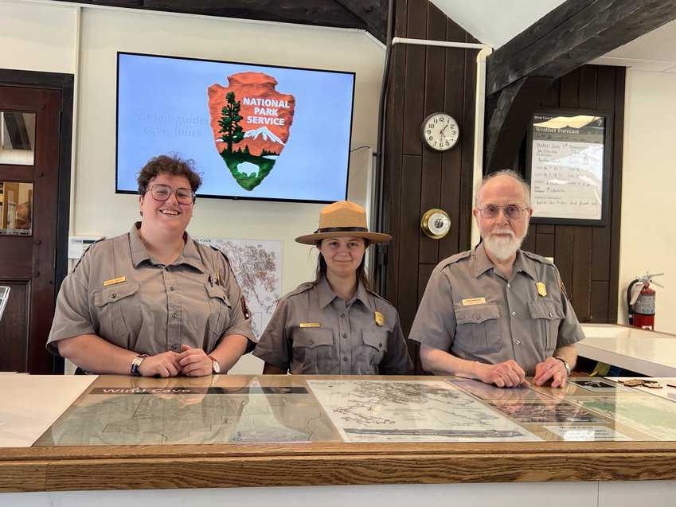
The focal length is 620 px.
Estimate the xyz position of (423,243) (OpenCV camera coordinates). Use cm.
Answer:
(51, -6, 364)

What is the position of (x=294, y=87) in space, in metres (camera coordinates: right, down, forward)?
(-0.26, -1.01, 3.73)

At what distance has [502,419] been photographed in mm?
1363

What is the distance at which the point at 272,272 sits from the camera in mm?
3903

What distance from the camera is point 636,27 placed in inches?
96.2

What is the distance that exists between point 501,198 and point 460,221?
1520mm

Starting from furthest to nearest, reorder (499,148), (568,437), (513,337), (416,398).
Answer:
(499,148) > (513,337) > (416,398) > (568,437)

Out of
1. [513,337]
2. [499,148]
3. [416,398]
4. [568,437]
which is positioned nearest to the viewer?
[568,437]

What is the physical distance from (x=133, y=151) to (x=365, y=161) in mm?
1434

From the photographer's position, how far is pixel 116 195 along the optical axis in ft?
12.3

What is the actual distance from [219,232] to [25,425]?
107 inches

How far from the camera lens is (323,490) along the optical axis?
111 cm

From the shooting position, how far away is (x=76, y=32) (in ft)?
12.0

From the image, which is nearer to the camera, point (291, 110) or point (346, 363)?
point (346, 363)

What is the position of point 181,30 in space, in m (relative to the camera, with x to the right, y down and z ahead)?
(-0.96, -1.37, 3.80)

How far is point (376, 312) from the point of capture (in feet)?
7.69

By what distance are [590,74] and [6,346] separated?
12.9ft

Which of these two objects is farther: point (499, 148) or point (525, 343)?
point (499, 148)

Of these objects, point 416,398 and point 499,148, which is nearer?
point 416,398

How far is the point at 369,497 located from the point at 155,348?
3.56ft

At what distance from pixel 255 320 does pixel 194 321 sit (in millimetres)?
1865

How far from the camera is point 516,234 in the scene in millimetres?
2175

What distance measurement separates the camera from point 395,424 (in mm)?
1282
